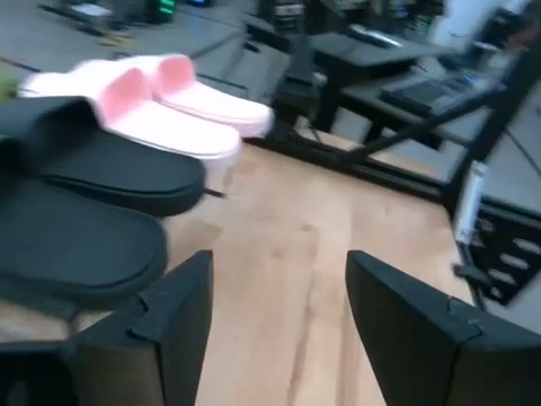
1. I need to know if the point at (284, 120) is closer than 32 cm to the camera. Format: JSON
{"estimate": false}
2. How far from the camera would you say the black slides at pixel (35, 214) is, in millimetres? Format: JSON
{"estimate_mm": 236}
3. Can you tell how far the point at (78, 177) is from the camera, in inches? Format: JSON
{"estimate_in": 10.8}
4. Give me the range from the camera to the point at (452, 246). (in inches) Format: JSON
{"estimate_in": 25.3}
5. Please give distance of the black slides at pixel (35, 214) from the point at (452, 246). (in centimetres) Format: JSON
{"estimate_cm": 62.6}
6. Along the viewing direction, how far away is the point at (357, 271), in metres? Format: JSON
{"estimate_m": 0.098}
